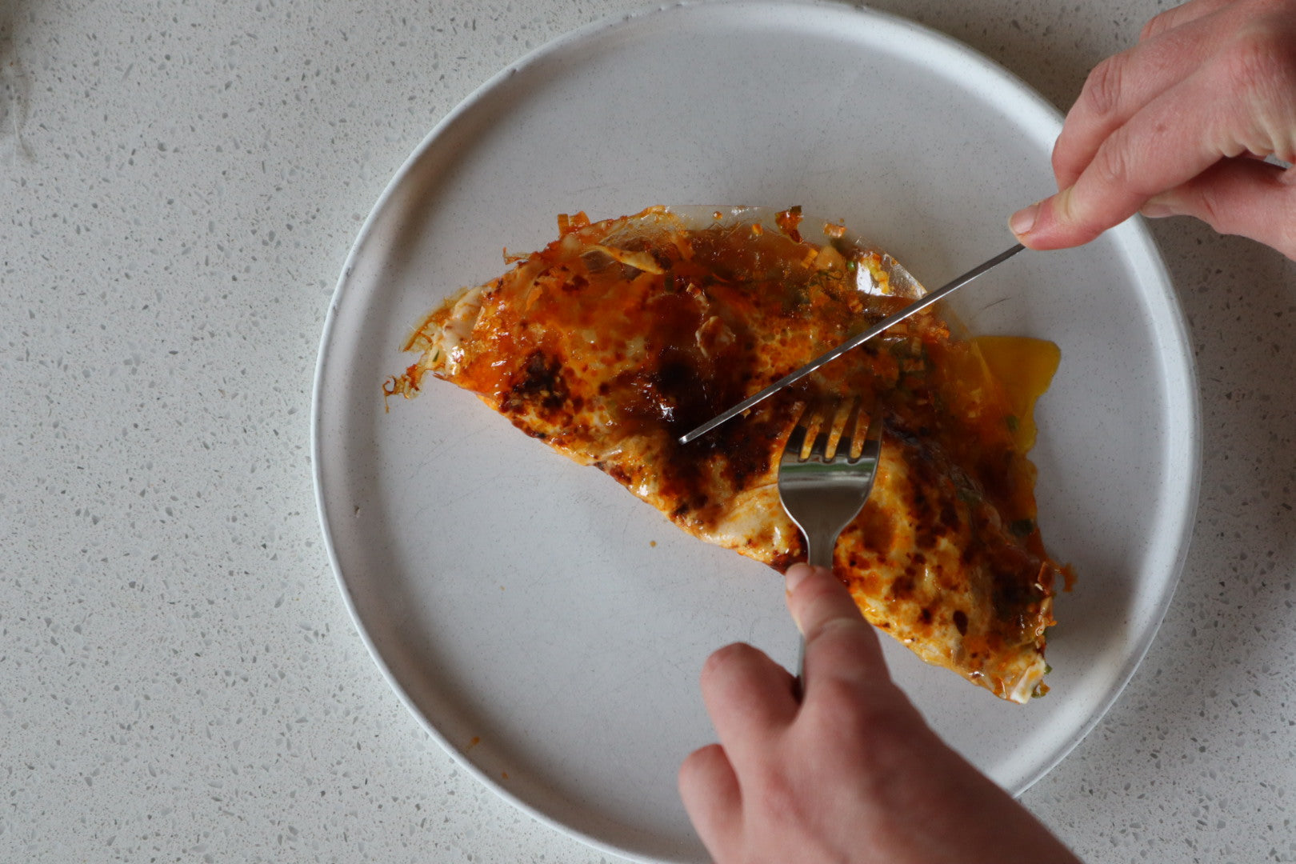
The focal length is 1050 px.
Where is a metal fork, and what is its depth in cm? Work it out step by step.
Location: (828, 478)
Opposite edges: (798, 680), (846, 403)
Size in the image = √((846 − 798)² + (680 − 403)²) = 281 px
Actual size ≈ 7.8 cm
Depth = focal length × actual size / size in the image = 1050 × 7.8 / 281 = 29.1 cm
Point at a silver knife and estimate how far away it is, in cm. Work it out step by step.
Location: (850, 345)
Opposite edges: (679, 441), (1024, 246)
Size in the image = √((1024 − 679)² + (441 − 246)²) = 396 px
Actual size ≈ 11.2 cm
Depth = focal length × actual size / size in the image = 1050 × 11.2 / 396 = 29.7 cm
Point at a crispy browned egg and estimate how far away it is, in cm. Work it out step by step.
Location: (733, 337)
Opposite edges: (504, 275), (1059, 570)
Size in the image = √((1059 − 504)² + (570 − 275)²) = 629 px
Actual size ≈ 18.3 cm
Depth = focal length × actual size / size in the image = 1050 × 18.3 / 629 = 30.5 cm
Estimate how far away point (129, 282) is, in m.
0.362
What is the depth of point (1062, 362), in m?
0.329
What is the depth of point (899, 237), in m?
0.336
